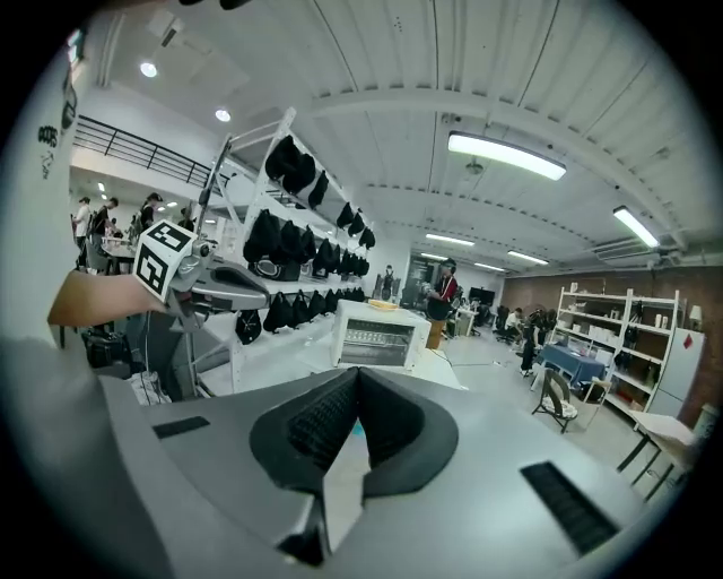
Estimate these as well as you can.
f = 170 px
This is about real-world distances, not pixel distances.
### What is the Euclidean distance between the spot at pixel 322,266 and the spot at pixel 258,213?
66 cm

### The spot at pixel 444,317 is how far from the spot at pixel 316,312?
199 cm

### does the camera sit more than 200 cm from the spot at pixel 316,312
no

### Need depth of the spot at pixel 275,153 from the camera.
65 cm

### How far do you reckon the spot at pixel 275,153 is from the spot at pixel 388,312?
96 cm

